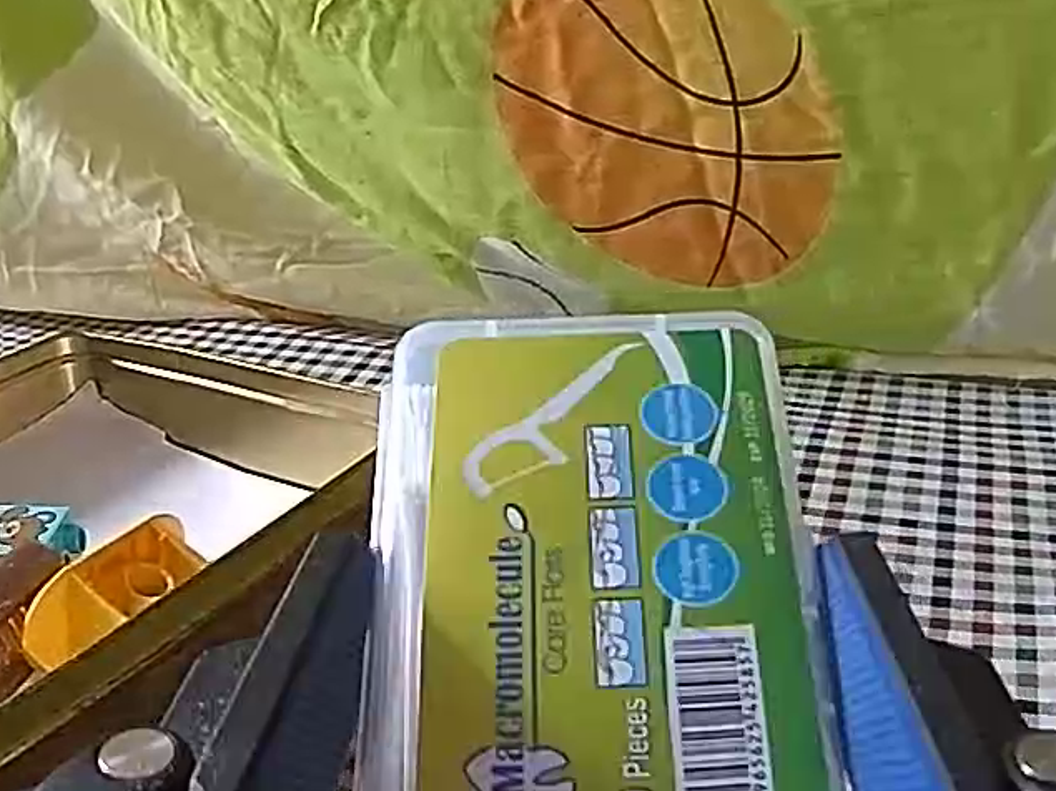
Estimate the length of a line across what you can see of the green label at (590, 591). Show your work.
True size ≈ 4.1 cm
Edges: (424, 594), (800, 588)
Size in pixels = √((800 − 424)² + (594 − 588)²) = 376 px
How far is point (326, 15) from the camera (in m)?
0.456
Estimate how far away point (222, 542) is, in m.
0.330
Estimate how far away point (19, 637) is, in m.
0.214
